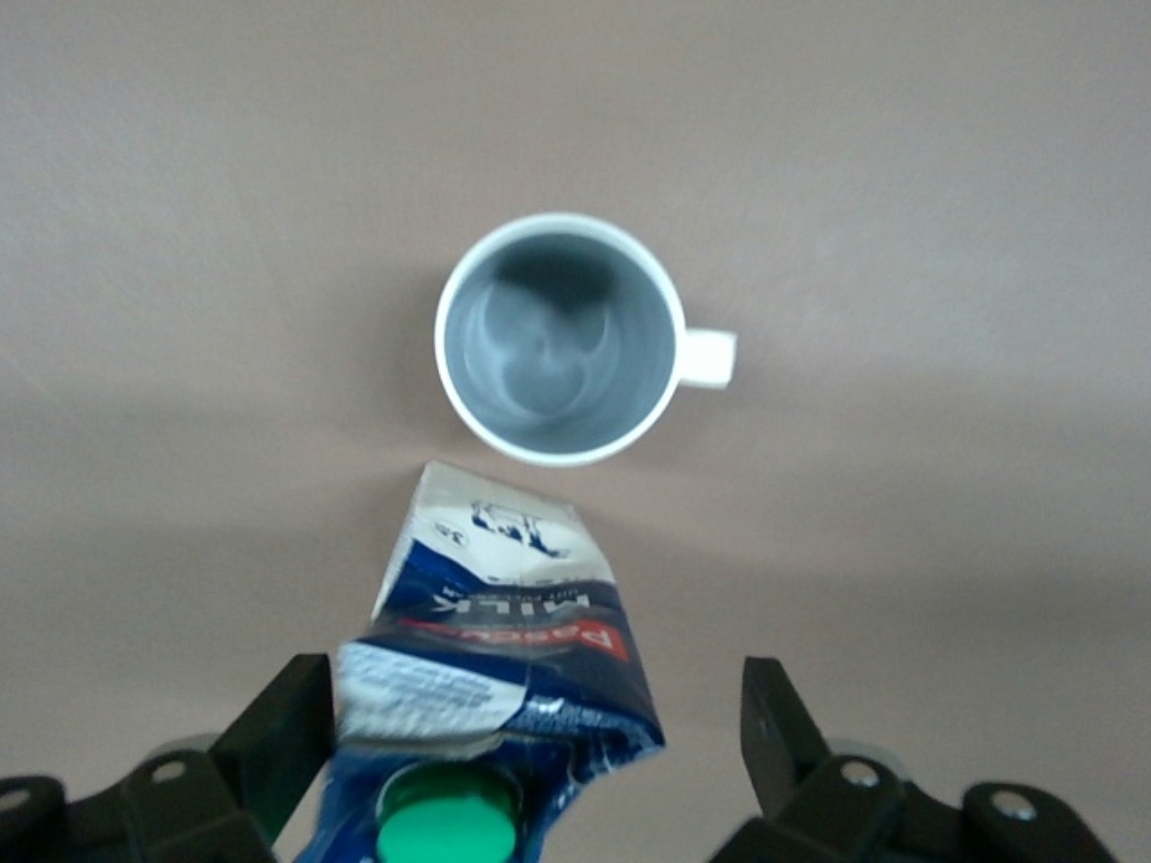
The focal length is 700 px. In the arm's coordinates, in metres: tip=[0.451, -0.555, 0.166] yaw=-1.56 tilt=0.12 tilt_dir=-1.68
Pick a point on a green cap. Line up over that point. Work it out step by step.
Green cap: at (445, 813)
Spot straight below the gripper: (537, 702)
Error right in the image ≈ -0.019 m
Error up in the image ≈ -0.002 m
Image right, in the arm's axes = (cos(yaw), sin(yaw)) = (cos(-1.56), sin(-1.56)) = (0.011, -1.000)
Image up, in the arm's axes = (-sin(yaw), cos(yaw)) = (1.000, 0.011)
Move = error right × image right + error up × image up = -0.019 × (0.011, -1.000) + (-0.002) × (1.000, 0.011) = (-0.002, 0.019) m
New position = tip + move = (0.451, -0.555) + (-0.002, 0.019) = (0.449, -0.536) m
Distance to move = √((-0.002)² + 0.019²) = 0.019 m
Lined up before the move (within 0.02 m)? 0.019 < 0.02, so yes
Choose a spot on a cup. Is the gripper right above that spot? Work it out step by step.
Cup: at (565, 342)
Spot straight below the gripper: (537, 702)
Error right in the image ≈ 0.024 m
Error up in the image ≈ 0.090 m
Image right, in the arm's axes = (cos(yaw), sin(yaw)) = (cos(-1.56), sin(-1.56)) = (0.011, -1.000)
Image up, in the arm's axes = (-sin(yaw), cos(yaw)) = (1.000, 0.011)
Move = error right × image right + error up × image up = 0.024 × (0.011, -1.000) + 0.090 × (1.000, 0.011) = (0.090, -0.023) m
New position = tip + move = (0.451, -0.555) + (0.090, -0.023) = (0.541, -0.578) m
Distance to move = √(0.090² + (-0.023)²) = 0.093 m
Lined up (within 0.02 m)? 0.093 ≥ 0.02, so no
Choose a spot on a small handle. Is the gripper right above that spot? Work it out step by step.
Small handle: at (709, 349)
Spot straight below the gripper: (537, 702)
Error right in the image ≈ 0.068 m
Error up in the image ≈ 0.084 m
Image right, in the arm's axes = (cos(yaw), sin(yaw)) = (cos(-1.56), sin(-1.56)) = (0.011, -1.000)
Image up, in the arm's axes = (-sin(yaw), cos(yaw)) = (1.000, 0.011)
Move = error right × image right + error up × image up = 0.068 × (0.011, -1.000) + 0.084 × (1.000, 0.011) = (0.085, -0.067) m
New position = tip + move = (0.451, -0.555) + (0.085, -0.067) = (0.536, -0.622) m
Distance to move = √(0.085² + (-0.067)²) = 0.108 m
Lined up (within 0.02 m)? 0.108 ≥ 0.02, so no
